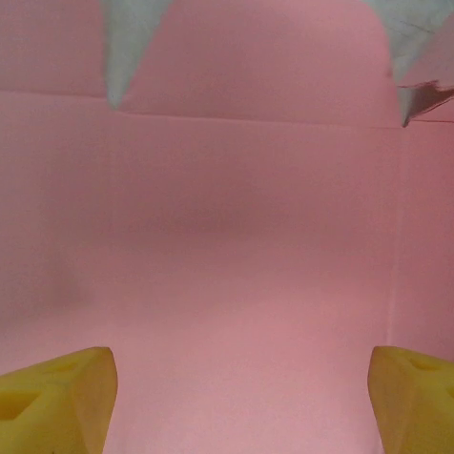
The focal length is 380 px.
Prompt: The paper box seen at (245, 227) is the target. How far do I shift sideways and vertically to align?
Response: 0.1 inches right and 0.7 inches up

Prompt: How much does the wrist need to advance for the fingertips to be even with the paper box seen at (245, 227)?
Response: 1.7 inches

